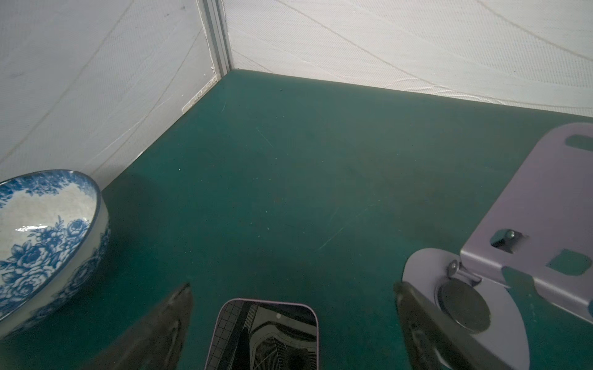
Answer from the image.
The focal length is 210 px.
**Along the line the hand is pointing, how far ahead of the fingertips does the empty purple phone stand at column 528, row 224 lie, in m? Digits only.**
0.024

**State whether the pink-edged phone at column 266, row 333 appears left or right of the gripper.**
left

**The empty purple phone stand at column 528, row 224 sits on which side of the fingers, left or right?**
right

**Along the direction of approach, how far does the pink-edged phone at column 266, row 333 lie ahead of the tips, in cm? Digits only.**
2.1

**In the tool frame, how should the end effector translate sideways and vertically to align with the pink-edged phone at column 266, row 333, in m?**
left by 0.019 / down by 0.067

